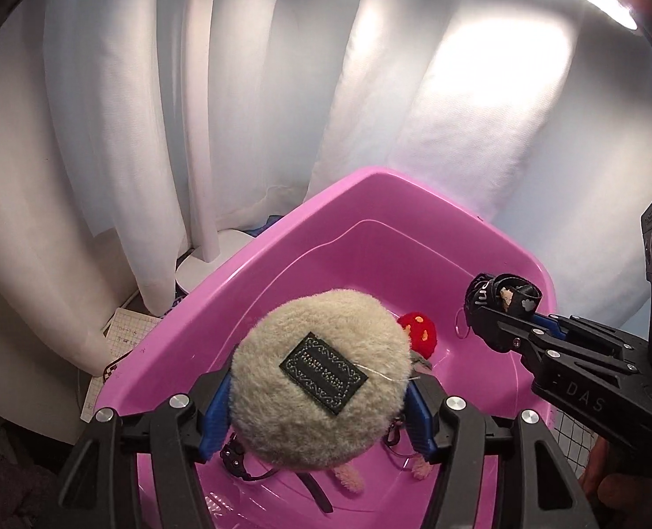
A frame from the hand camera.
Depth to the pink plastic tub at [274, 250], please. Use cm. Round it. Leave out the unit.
19
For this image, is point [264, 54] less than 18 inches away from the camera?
yes
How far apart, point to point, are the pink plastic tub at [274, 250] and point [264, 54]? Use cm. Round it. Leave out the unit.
23
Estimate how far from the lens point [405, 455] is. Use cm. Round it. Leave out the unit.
25
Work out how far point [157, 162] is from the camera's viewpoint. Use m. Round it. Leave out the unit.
0.21
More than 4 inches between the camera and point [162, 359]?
yes
